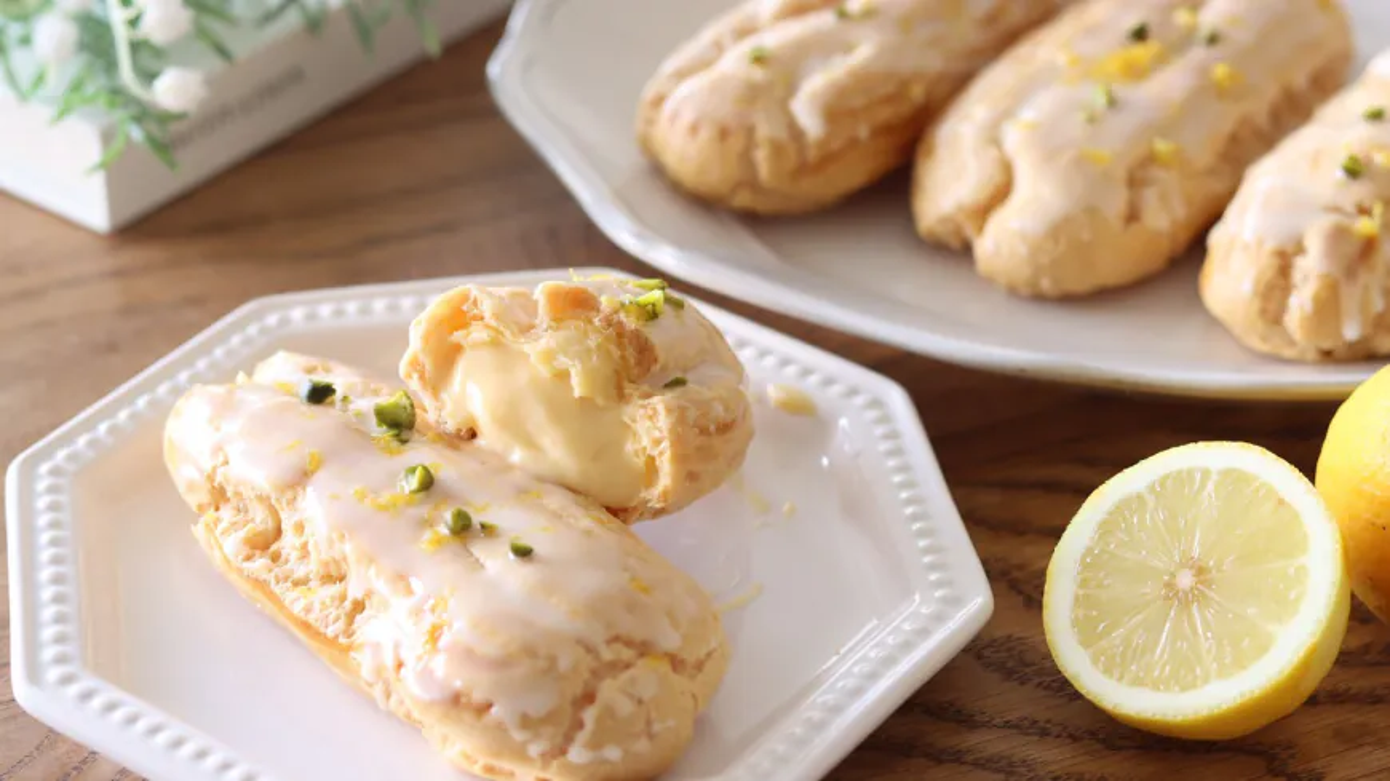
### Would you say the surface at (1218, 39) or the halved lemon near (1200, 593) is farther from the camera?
The surface at (1218, 39) is farther.

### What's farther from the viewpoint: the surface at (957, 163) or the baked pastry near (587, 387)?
It's the surface at (957, 163).

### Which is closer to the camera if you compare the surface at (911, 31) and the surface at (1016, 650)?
The surface at (1016, 650) is closer.

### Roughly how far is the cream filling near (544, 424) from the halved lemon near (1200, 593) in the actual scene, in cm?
approx 12.2 centimeters

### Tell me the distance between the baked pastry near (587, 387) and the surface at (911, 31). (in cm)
I'd say 18.4 centimeters.

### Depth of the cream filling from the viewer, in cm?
43.8 centimeters from the camera.

